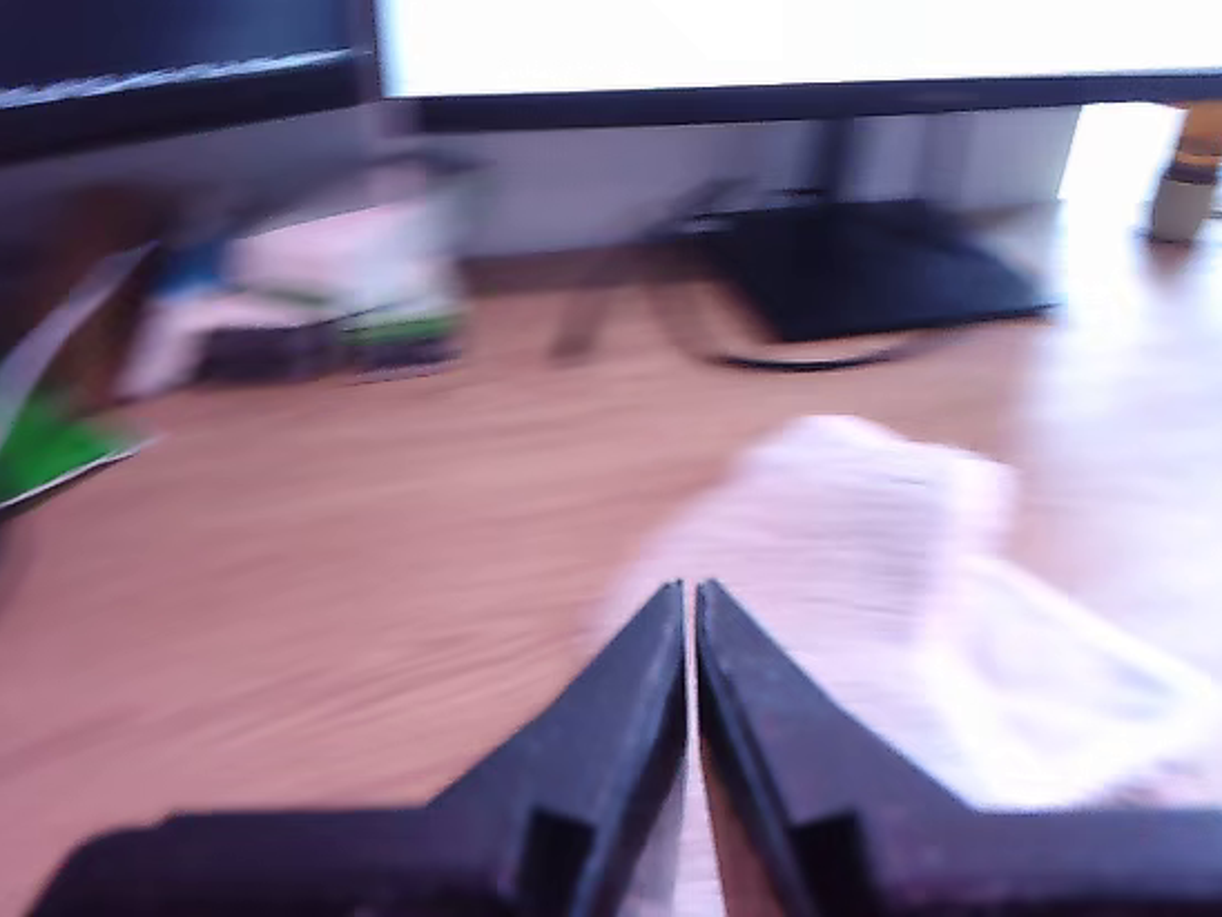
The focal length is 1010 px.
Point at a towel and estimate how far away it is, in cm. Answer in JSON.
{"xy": [886, 561], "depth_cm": 36.6}
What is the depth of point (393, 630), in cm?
32.2
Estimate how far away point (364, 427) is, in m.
0.427
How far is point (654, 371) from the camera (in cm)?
48.3
